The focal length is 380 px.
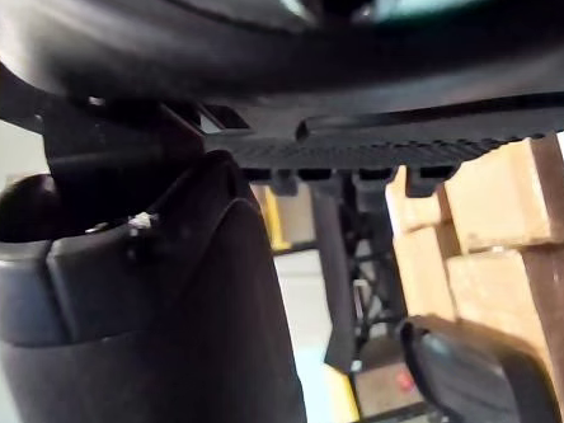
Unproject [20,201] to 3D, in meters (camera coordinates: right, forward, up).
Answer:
(-0.042, 0.065, 0.002)

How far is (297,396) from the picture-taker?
81 millimetres

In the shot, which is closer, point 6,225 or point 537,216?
point 6,225

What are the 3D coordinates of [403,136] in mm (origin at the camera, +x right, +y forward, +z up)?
(25, 78, 15)

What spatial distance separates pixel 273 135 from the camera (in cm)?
8.0

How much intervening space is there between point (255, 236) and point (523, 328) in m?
0.385

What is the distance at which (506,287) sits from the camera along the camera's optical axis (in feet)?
1.219

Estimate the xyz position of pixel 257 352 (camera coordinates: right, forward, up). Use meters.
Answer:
(-0.004, 0.067, -0.025)

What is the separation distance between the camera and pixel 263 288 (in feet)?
0.237

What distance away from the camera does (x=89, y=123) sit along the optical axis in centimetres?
6.4

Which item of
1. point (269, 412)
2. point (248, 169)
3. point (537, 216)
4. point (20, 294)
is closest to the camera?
point (20, 294)

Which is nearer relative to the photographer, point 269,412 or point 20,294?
point 20,294

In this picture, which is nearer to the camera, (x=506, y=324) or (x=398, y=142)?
(x=398, y=142)

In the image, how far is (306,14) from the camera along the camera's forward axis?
48mm

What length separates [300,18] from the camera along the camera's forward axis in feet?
0.161

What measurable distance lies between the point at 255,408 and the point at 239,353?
0.037 feet

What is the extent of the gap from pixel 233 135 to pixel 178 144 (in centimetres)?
1.9

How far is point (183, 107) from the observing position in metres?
0.066

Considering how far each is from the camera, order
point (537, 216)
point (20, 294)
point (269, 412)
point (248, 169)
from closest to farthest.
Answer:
point (20, 294)
point (269, 412)
point (248, 169)
point (537, 216)

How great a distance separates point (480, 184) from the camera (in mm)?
388

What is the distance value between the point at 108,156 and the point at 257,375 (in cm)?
4.4

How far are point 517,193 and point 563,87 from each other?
0.332 metres

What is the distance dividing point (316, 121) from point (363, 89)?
0.018m
